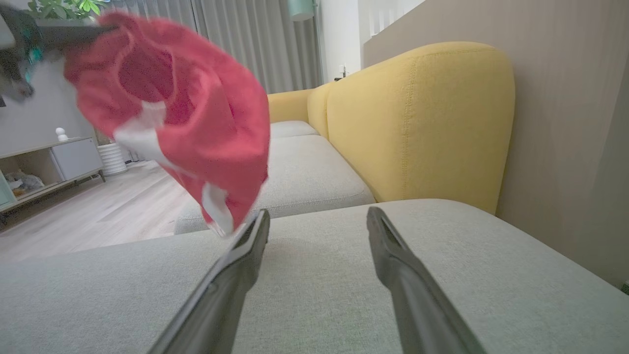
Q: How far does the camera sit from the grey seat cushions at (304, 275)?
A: 0.30 m
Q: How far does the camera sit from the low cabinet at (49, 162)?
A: 2.00 m
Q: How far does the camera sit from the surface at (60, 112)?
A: 2.45 m
